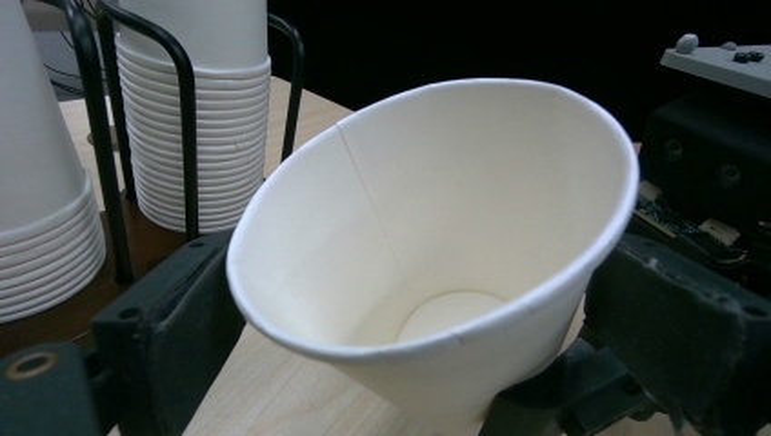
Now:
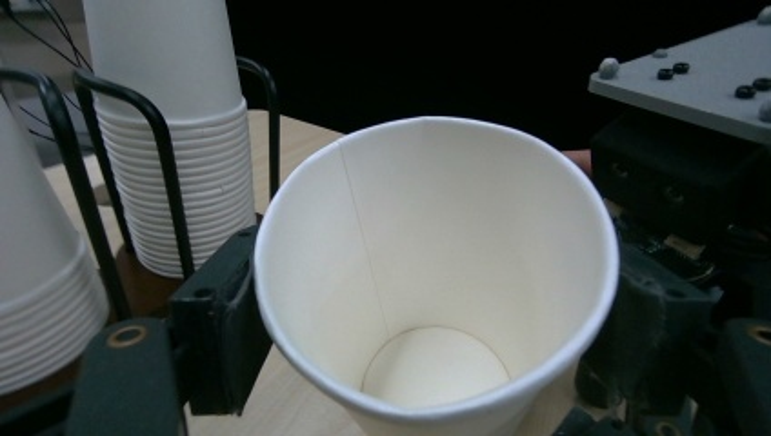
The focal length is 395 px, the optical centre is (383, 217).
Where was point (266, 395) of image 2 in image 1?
[259, 358]
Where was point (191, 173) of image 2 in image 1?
[208, 125]
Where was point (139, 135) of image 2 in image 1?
[160, 77]
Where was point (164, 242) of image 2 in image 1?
[170, 193]
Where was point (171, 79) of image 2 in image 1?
[201, 23]
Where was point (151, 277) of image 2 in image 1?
[152, 227]
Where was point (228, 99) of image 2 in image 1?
[254, 54]
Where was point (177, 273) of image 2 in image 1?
[179, 226]
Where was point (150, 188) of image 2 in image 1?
[163, 134]
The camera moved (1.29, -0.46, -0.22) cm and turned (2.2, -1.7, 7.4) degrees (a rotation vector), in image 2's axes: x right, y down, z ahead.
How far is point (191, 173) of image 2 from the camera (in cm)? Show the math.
Match in image 1: (208, 125)
Lens distortion: small
With the camera's turn undone = (208, 125) rotated by (-2.2, 1.7, -7.4) degrees = (214, 164)
Parallax in x = 214 - 191 = 23 px
Pixels from centre = 214 - 383 = -169 px
Depth = (focal length * move right - pixels from centre * move ahead) / parallax = (395 * 1.29 - (-169) * (-0.22)) / 23 = (509.55 - 37.18) / 23 = 472.37 / 23 = 20.5 cm
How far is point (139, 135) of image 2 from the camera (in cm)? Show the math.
Match in image 1: (160, 77)
Lens distortion: small
With the camera's turn undone = (160, 77) rotated by (-2.2, 1.7, -7.4) degrees = (163, 124)
Parallax in x = 163 - 139 = 24 px
Pixels from centre = 163 - 383 = -220 px
Depth = (focal length * move right - pixels from centre * move ahead) / parallax = (395 * 1.29 - (-220) * (-0.22)) / 24 = (509.55 - 48.4) / 24 = 461.15 / 24 = 19.2 cm
